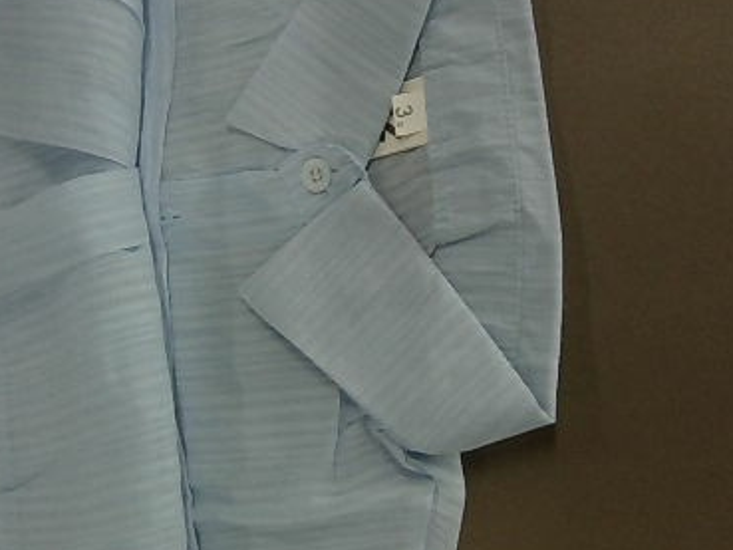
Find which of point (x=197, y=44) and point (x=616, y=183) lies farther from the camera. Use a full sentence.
Measured from the camera, the farther of point (x=197, y=44) and point (x=616, y=183) is point (x=197, y=44).
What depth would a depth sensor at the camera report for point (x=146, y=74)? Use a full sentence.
From the viewpoint of this photo, point (x=146, y=74) is 36.5 centimeters away.
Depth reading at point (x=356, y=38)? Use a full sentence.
From where the picture was taken, point (x=356, y=38) is about 33.3 centimeters away.
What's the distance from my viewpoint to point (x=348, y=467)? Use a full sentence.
The camera is separated from point (x=348, y=467) by 31.1 centimeters.
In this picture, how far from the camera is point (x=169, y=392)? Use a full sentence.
Seen from the camera, point (x=169, y=392) lies at a depth of 33.5 centimeters.
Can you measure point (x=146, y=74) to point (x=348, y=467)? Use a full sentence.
distance from point (x=146, y=74) to point (x=348, y=467) is roughly 17.5 centimeters
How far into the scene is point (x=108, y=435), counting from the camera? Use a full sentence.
The camera sees point (x=108, y=435) at a depth of 34.0 centimeters.
